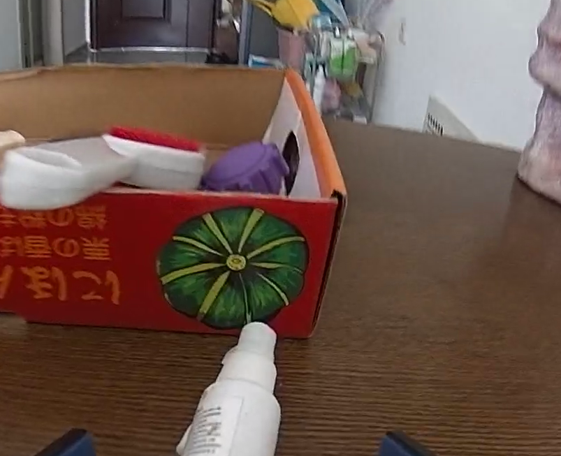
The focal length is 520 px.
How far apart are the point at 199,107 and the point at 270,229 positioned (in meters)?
0.232

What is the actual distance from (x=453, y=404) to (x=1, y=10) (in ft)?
11.136

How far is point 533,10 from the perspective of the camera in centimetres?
87.0

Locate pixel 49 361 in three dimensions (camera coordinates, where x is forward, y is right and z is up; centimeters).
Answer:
(19.9, -9.8, -5.4)

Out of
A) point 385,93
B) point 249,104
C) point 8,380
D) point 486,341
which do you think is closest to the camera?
point 8,380

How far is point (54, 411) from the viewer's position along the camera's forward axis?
177 mm

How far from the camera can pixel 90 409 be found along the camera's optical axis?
18.1 centimetres

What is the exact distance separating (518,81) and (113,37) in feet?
13.942

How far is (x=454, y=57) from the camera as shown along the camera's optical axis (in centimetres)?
126.7

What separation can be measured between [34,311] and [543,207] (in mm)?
401

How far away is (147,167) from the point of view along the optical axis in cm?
24.0

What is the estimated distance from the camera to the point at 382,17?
1.926m

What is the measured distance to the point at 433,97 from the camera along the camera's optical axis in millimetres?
1390

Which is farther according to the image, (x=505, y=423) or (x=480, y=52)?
(x=480, y=52)

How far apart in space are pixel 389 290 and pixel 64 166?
0.184m

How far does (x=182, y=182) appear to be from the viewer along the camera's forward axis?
0.823 feet

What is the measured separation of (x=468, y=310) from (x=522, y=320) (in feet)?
0.113

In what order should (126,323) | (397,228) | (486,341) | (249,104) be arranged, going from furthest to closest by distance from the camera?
(249,104)
(397,228)
(486,341)
(126,323)

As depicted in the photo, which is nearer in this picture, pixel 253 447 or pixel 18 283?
pixel 253 447

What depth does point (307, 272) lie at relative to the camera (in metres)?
0.209

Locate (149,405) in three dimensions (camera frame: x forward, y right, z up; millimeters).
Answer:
(187, -50, -67)

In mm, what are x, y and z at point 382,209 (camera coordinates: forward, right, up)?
(356, 70, 14)
